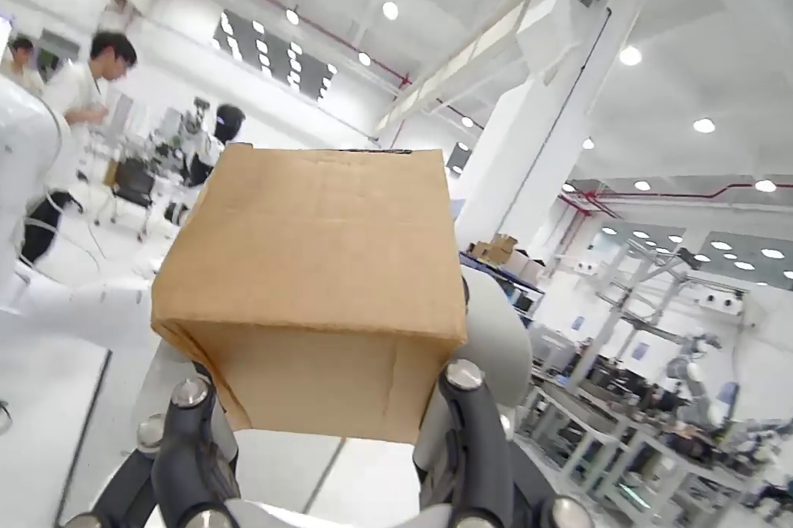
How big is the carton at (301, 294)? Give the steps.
True span ~ 7.7 cm
Endpoints: (152, 292), (462, 297)
Apparent span = sqrt((462 - 152)**2 + (297 - 292)**2) = 310 px
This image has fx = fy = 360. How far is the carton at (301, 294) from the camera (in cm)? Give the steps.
Depth = focal length * true span / apparent span = 360 * 7.7 / 310 = 8.9 cm
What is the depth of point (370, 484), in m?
2.158
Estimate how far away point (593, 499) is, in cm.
331.3
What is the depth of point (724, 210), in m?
5.099
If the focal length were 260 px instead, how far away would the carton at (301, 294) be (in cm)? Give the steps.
Depth = focal length * true span / apparent span = 260 * 7.7 / 310 = 6.5 cm
